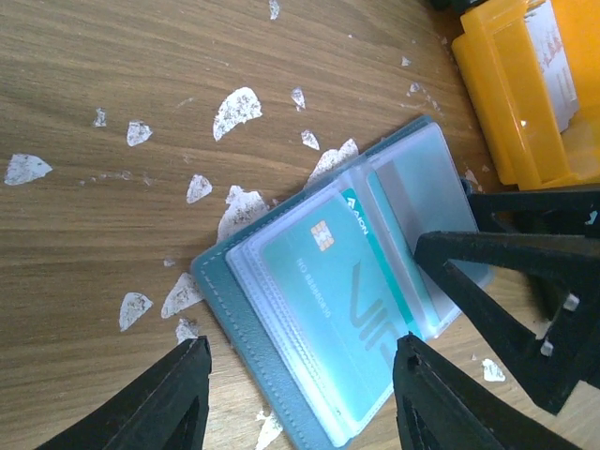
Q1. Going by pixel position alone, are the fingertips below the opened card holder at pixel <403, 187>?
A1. Yes.

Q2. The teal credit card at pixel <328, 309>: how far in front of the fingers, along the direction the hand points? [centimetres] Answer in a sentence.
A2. The forward offset of the teal credit card at pixel <328, 309> from the gripper's fingertips along the gripper's axis is 4.9 cm.

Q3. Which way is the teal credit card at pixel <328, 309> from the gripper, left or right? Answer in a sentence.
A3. From the hand's current position, the teal credit card at pixel <328, 309> is to the right.

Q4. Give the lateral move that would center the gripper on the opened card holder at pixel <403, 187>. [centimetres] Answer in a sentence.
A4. Seen from the wrist camera, the opened card holder at pixel <403, 187> is offset from the fingertips by 5.0 cm to the right.

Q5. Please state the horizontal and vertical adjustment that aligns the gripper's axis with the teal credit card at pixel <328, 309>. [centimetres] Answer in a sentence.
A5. The alignment correction needed for the teal credit card at pixel <328, 309> in the tool frame is 1.1 cm to the right and 2.1 cm down.

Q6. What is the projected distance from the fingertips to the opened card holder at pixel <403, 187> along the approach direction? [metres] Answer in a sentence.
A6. In the pointing direction, the distance still to close between the jaws and the opened card holder at pixel <403, 187> is 0.098 m.

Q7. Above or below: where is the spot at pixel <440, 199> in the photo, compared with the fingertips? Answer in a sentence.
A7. In the photo, the spot at pixel <440, 199> is above the fingertips.

